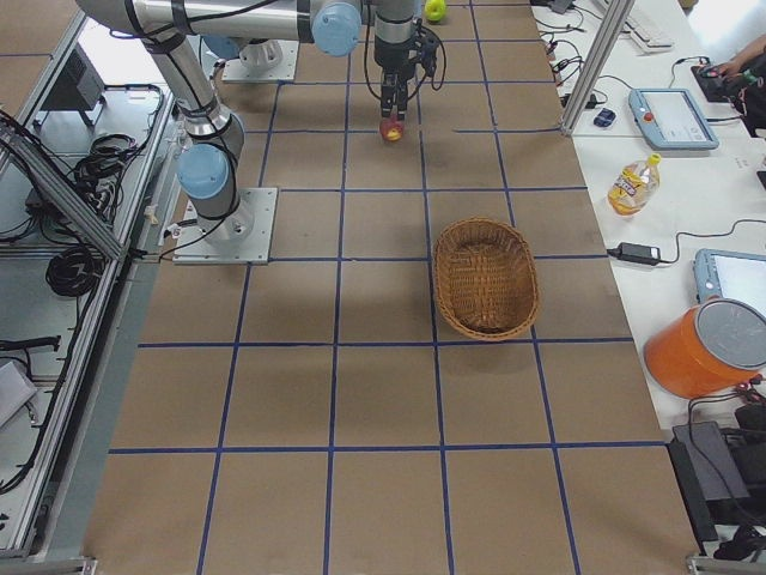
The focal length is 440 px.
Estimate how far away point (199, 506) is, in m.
0.90
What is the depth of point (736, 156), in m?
1.46
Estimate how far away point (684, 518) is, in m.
0.87
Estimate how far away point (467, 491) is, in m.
0.90
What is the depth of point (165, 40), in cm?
87.2
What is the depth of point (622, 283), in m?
1.23
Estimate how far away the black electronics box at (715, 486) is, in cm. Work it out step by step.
True span ≈ 14.3 cm
Edges: (678, 486), (752, 486)
Apparent span = 752 - 678 = 74 px
Distance from the camera = focal length × true span / apparent span = 440 × 14.3 / 74 = 85.0 cm
